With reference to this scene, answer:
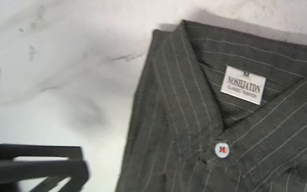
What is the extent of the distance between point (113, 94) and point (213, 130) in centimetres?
15.8

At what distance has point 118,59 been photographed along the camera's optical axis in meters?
0.31

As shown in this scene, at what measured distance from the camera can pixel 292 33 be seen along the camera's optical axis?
0.619 feet

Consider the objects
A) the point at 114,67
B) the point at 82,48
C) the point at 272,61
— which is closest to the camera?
the point at 272,61

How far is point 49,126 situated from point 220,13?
29.8 centimetres

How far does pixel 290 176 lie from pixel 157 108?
0.12 metres

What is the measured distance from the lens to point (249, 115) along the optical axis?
0.600ft

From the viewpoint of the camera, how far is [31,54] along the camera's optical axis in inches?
16.25

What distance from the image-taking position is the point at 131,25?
0.29m

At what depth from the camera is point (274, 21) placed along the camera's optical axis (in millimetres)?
196

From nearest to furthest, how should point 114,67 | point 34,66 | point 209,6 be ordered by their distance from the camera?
point 209,6, point 114,67, point 34,66

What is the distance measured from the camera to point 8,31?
450 millimetres

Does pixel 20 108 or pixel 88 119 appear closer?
pixel 88 119

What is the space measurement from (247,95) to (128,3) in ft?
0.62

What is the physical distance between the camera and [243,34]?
19.4cm

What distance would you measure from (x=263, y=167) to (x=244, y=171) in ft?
0.05

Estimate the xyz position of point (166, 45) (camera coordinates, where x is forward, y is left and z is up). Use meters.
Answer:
(0.219, -0.014, 0.046)

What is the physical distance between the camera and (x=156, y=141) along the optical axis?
0.23 m

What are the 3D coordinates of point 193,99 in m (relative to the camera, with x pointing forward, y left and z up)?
(0.206, -0.036, -0.002)

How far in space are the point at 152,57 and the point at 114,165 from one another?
142mm

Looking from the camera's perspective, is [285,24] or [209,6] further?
[209,6]

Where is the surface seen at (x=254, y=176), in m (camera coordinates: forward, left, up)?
(0.180, -0.077, -0.055)

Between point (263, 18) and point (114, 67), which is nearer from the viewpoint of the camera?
point (263, 18)
